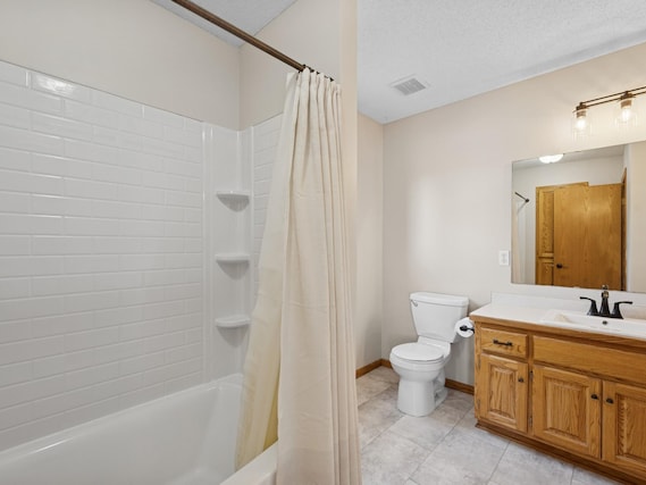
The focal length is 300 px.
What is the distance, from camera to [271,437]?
48.6 inches

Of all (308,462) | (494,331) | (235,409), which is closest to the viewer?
(308,462)

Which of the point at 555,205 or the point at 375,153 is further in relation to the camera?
the point at 375,153

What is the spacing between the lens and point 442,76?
2.37 metres

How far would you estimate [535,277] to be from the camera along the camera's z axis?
7.78ft

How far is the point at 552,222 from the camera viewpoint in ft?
7.65

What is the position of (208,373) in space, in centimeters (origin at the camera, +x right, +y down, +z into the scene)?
(-69, 78, 181)

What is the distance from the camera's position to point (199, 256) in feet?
5.81

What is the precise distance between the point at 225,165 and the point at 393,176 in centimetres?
190

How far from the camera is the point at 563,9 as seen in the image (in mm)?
1685

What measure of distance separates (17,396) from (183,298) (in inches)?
29.1

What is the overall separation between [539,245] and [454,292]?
0.75m

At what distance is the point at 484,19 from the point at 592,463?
8.59 ft

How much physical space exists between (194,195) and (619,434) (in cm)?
267

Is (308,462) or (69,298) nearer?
(308,462)

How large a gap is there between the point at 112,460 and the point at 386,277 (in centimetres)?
258

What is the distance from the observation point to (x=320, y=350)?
114 centimetres

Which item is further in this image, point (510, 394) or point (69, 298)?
point (510, 394)

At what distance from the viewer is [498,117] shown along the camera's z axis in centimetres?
255

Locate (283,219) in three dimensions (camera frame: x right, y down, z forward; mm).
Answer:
(-158, -89, 1200)

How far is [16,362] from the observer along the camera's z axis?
122 cm

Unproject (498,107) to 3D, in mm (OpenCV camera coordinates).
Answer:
(1456, -1119, 2548)

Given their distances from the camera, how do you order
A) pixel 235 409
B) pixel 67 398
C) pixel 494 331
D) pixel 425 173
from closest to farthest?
pixel 67 398
pixel 235 409
pixel 494 331
pixel 425 173
